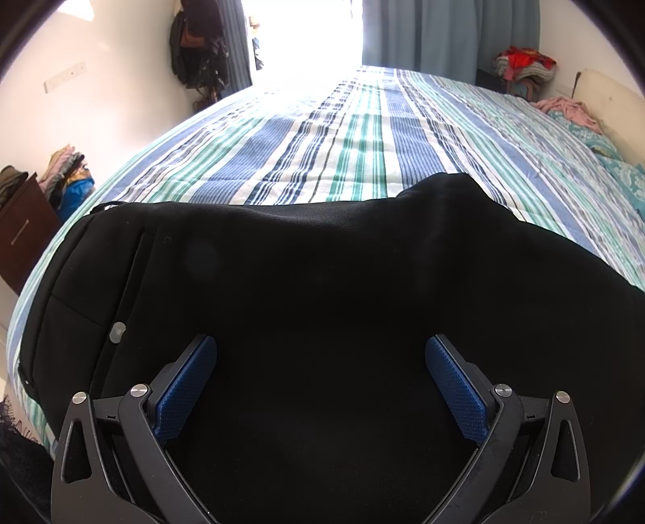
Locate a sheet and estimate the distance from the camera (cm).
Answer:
(363, 153), 25.4 cm

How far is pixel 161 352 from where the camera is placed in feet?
0.327

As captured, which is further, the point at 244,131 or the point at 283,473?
the point at 244,131

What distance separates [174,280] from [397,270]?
0.362ft

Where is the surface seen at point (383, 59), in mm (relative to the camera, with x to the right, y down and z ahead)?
(523, -1710, 1463)

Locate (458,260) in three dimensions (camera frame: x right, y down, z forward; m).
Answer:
(0.074, -0.003, 0.119)

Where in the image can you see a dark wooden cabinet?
(20, 230)

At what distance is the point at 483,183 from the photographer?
0.710 ft

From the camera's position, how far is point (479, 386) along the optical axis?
0.068 meters

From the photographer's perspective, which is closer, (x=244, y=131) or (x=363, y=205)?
(x=363, y=205)

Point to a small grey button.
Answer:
[117,331]

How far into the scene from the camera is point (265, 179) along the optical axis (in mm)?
229

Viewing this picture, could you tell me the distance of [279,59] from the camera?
2.097 meters

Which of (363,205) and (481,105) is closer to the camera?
(363,205)

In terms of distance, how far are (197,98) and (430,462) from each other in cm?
256.6

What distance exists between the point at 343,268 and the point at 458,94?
1.005m

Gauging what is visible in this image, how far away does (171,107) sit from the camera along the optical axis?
4.799 ft

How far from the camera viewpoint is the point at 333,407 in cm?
9.4

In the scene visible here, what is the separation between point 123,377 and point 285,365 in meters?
0.086

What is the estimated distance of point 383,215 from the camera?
130 millimetres
